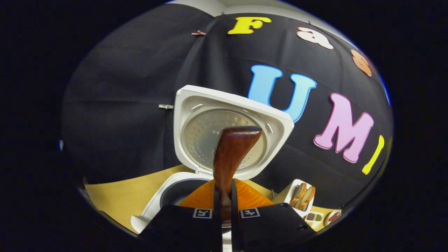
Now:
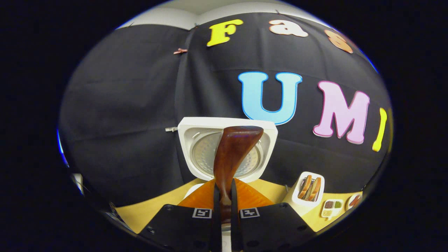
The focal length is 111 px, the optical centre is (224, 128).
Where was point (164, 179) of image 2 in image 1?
[144, 160]
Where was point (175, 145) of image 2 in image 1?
[164, 124]
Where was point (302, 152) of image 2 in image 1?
[297, 159]
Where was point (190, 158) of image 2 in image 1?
[179, 137]
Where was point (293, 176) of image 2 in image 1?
[283, 182]
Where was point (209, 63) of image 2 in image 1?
[226, 48]
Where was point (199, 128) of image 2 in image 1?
[202, 98]
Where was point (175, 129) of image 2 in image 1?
[169, 107]
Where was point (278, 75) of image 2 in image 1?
[293, 76]
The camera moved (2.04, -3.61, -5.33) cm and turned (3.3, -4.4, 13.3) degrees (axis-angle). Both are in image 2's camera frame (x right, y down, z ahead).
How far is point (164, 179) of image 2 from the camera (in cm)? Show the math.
Match in image 1: (144, 160)
Lens distortion: too large to triangulate
Depth ≈ 77.9 cm
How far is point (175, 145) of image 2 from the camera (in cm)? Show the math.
Match in image 1: (164, 124)
Lens distortion: too large to triangulate
Depth ≈ 82.6 cm
